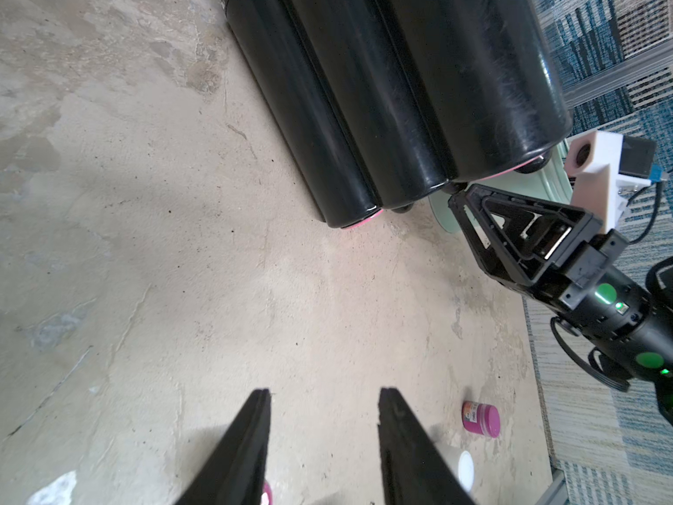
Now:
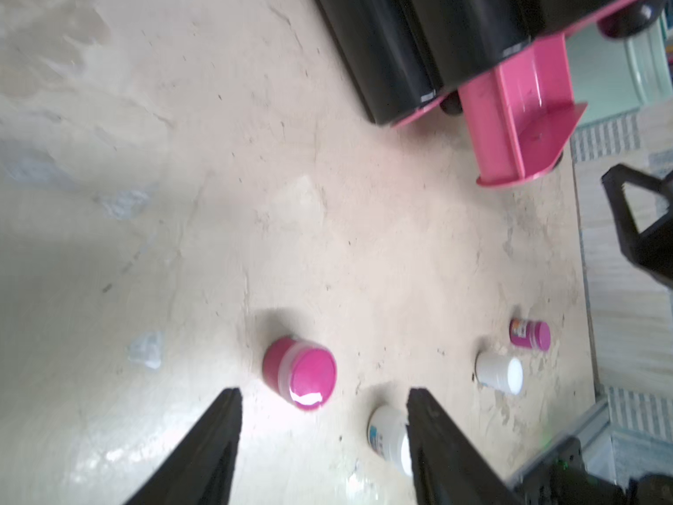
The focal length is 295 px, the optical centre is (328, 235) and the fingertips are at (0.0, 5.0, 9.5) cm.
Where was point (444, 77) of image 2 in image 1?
[383, 199]
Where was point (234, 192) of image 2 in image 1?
[176, 305]
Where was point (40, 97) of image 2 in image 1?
out of view
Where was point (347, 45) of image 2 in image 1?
[300, 156]
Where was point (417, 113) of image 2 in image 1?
[364, 221]
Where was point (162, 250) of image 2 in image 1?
[88, 377]
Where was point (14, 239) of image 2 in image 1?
out of view
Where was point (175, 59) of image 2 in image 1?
[127, 179]
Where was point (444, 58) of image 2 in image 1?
[382, 185]
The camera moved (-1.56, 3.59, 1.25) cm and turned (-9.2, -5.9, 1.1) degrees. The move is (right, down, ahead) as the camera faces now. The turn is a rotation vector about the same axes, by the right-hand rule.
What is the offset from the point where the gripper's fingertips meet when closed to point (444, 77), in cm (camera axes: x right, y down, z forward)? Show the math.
Same point in image 1: (383, 199)
Lens distortion: small, but non-square pixels can throw off triangulation
Depth by eye ≈ 19.4 cm
Right of the camera ≈ 7.7 cm
Down from the camera ≈ -9.7 cm
Offset = (right, down, depth) − fingertips = (7.7, -9.7, 19.4) − (0.0, 5.0, 9.5) = (7.7, -14.7, 9.9) cm
Between the fingers? no
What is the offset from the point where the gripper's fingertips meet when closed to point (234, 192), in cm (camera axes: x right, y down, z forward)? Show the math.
Same point in image 1: (176, 305)
Lens distortion: small, but non-square pixels can throw off triangulation
Depth by eye ≈ 17.9 cm
Right of the camera = (x − centre x) × depth ÷ focal length = (234 − 328) × 17.9 ÷ 295 = -5.7 cm
Down from the camera = (y − centre y) × depth ÷ focal length = (192 − 235) × 17.9 ÷ 295 = -2.6 cm
Offset = (right, down, depth) − fingertips = (-5.7, -2.6, 17.9) − (0.0, 5.0, 9.5) = (-5.7, -7.6, 8.4) cm
Between the fingers? no
